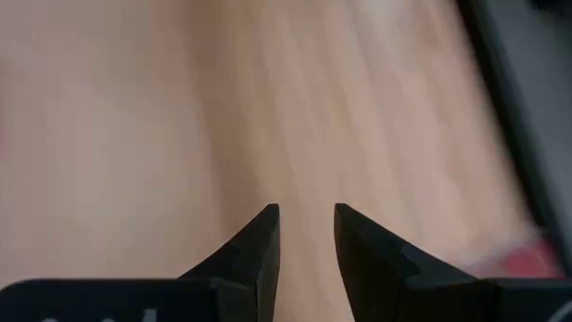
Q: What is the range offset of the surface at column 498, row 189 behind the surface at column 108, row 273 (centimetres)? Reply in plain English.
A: In this image, the surface at column 498, row 189 is behind the surface at column 108, row 273 by roughly 11.6 centimetres.
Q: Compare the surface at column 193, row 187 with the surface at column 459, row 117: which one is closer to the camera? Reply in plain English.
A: Between the surface at column 193, row 187 and the surface at column 459, row 117, the one more in the foreground is the surface at column 193, row 187.
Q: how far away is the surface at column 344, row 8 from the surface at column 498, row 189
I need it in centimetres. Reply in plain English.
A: The distance separating the surface at column 498, row 189 and the surface at column 344, row 8 is roughly 21.8 centimetres.
